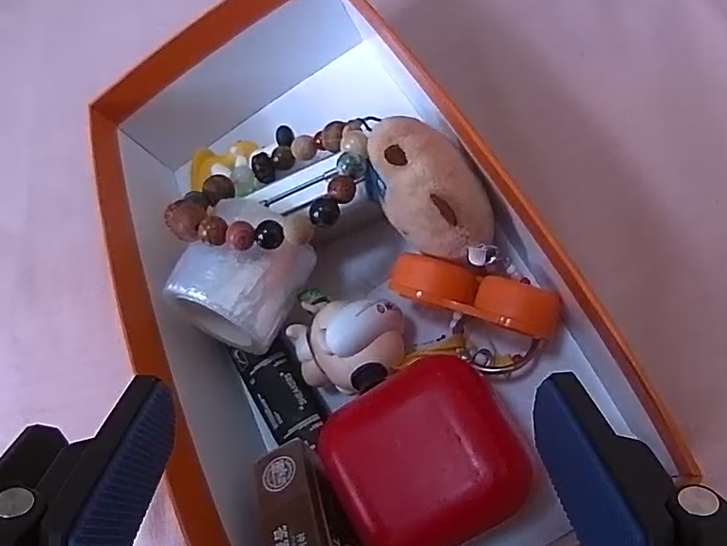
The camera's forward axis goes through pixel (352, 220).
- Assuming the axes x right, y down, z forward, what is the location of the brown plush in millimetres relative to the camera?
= [24, -14, 173]
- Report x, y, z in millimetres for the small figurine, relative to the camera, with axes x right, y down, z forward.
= [-1, 34, 186]
